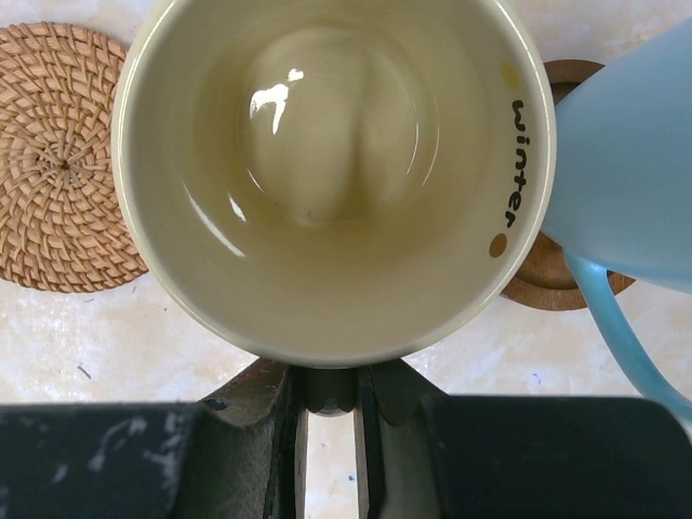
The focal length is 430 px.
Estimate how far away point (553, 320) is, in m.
0.21
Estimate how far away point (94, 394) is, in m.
0.19
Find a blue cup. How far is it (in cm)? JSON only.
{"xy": [619, 216], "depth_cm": 11.9}
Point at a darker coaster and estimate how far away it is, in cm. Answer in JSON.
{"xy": [544, 285], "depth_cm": 19.2}
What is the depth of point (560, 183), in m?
0.14
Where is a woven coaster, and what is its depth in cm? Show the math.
Pixel: (66, 242)
Opposite edges: (72, 26), (72, 291)
Size in the image = 291 − 26 = 265 px
Actual size ≈ 10.6 cm
Distance from the camera = focal length × actual size / size in the image = 430 × 10.6 / 265 = 17.2 cm
